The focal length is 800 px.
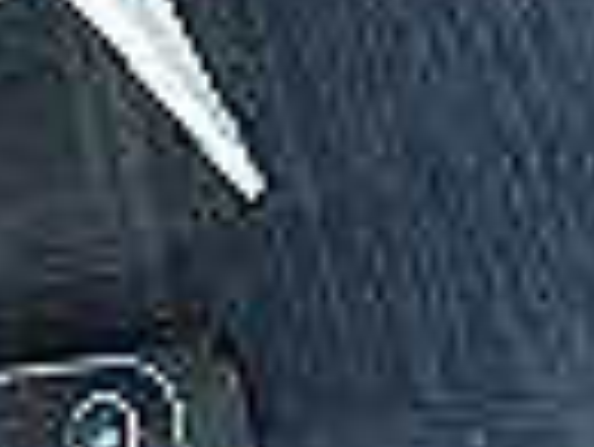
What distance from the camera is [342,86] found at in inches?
35.96

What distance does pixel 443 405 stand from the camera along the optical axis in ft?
2.731

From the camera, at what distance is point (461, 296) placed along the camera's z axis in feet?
2.792

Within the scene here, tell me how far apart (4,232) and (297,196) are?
357 mm

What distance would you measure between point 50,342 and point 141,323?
11.3 cm

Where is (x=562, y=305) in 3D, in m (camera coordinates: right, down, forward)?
(0.245, 0.076, 0.836)

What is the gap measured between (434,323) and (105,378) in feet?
1.215

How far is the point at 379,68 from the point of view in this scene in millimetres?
912

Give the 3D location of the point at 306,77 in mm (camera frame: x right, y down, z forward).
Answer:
(9, -167, 921)

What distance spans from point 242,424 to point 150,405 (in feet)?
0.450

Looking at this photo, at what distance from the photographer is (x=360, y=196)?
2.904 ft

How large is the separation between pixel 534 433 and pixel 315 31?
47.1cm

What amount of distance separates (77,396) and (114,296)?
0.996 feet

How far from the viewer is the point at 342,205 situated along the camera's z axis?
34.90 inches

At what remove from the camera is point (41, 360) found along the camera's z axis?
89.2 cm

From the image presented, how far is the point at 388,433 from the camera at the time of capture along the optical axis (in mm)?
833

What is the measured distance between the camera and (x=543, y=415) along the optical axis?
819 millimetres

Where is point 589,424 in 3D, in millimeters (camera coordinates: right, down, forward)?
(259, 180, 813)
